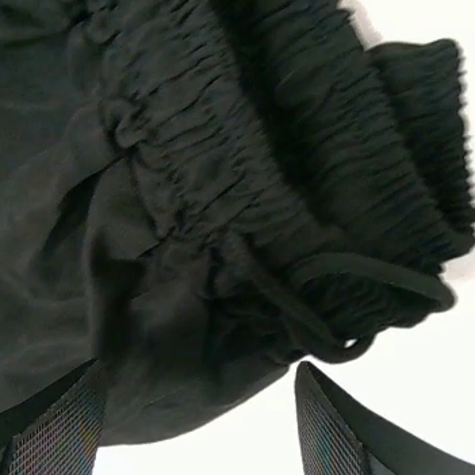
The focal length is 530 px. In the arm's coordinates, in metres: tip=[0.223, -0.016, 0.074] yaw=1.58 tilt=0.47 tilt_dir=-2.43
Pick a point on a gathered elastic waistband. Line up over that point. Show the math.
Gathered elastic waistband: at (302, 153)
Going straight down, the gripper lands at: (218, 335)
Offset right in the picture: about 0.020 m
Offset up in the picture: about 0.055 m
Picture right, in the arm's axes = (cos(yaw), sin(yaw)) = (cos(1.58), sin(1.58)) = (-0.009, 1.000)
Picture up, in the arm's axes = (-sin(yaw), cos(yaw)) = (-1.000, -0.009)
Move = offset right * picture right + offset up * picture up = 0.020 * (-0.009, 1.000) + 0.055 * (-1.000, -0.009) = (-0.055, 0.020) m
Goal = tip + move = (0.223, -0.016) + (-0.055, 0.020) = (0.168, 0.004) m
Length of the move = sqrt((-0.055)^2 + 0.020^2) = 0.059 m
Lined up before moving (within 0.02 m)? 0.059 >= 0.02, so no
